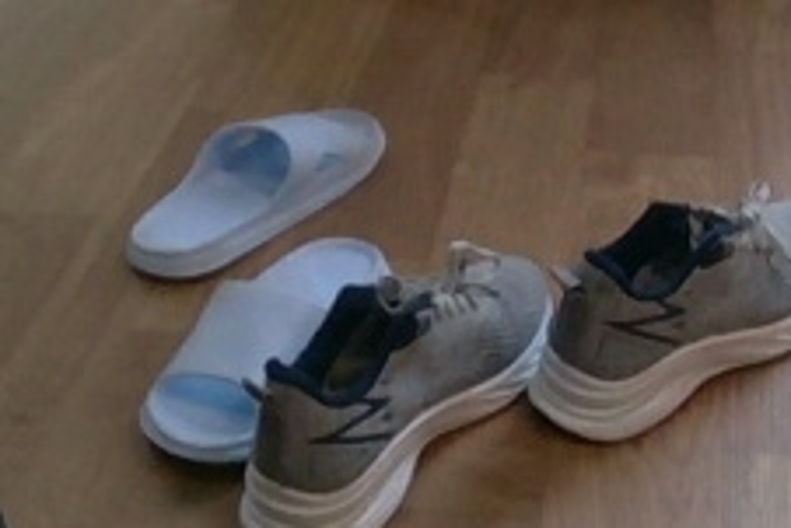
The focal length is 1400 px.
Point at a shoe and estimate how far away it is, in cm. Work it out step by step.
Pixel: (698, 295)
Endpoints: (634, 226), (716, 376)
Size in pixels = √((716 - 634)² + (376 - 226)²) = 171 px
True size ≈ 10.8 cm
Depth = focal length · true size / size in pixels = 1400 · 10.8 / 171 = 88.4 cm
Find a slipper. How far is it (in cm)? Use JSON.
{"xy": [260, 173], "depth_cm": 107.0}
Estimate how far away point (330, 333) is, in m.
0.803
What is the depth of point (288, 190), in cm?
105.5
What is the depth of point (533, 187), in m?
1.121
